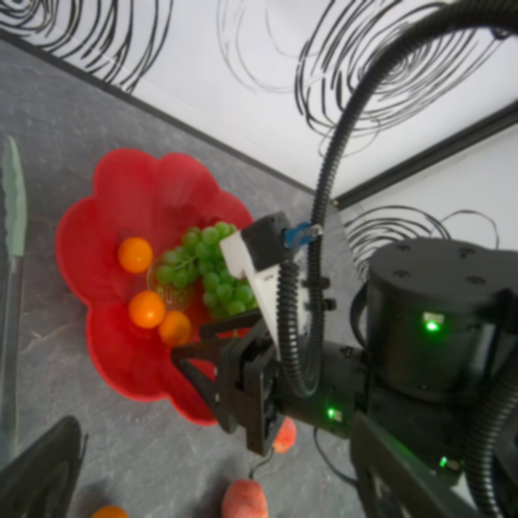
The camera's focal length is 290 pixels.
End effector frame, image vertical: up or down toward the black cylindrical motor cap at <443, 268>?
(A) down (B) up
B
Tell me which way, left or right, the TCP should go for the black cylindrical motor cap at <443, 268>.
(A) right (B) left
A
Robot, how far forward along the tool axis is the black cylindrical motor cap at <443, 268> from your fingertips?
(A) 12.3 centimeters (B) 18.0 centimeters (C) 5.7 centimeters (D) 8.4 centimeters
C
